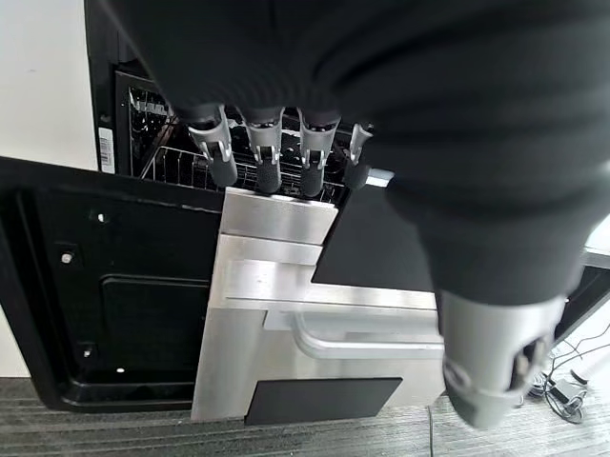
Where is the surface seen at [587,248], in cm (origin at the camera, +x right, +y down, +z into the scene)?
(28.4, 0.2, 30.7)

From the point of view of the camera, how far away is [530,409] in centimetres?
93.9

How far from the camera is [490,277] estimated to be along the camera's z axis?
6.1cm

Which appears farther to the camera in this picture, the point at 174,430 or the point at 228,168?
the point at 174,430

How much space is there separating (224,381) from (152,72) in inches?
15.20

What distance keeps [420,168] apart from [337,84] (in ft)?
0.083

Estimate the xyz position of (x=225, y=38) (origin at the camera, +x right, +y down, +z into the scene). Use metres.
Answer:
(-0.018, -0.044, 0.063)

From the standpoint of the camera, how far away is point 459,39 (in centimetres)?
4.5

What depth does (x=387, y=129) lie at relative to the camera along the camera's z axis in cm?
6.3

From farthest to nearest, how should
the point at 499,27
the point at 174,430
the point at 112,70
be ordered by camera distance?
the point at 174,430, the point at 112,70, the point at 499,27

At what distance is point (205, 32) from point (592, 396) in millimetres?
1538

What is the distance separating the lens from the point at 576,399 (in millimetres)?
1017

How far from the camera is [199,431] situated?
651 mm

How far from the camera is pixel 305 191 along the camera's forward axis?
19.2 cm

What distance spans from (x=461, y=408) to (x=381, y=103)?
0.275ft

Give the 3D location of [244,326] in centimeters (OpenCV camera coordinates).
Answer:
(-7.2, 8.6, 31.9)

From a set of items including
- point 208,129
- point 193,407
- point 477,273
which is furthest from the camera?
point 193,407

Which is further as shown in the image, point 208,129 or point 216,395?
point 216,395

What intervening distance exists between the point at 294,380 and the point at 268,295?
189mm

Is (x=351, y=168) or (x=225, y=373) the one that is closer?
(x=351, y=168)

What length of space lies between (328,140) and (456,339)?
11.9 cm

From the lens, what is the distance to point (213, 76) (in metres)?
0.074

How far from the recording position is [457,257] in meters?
0.063
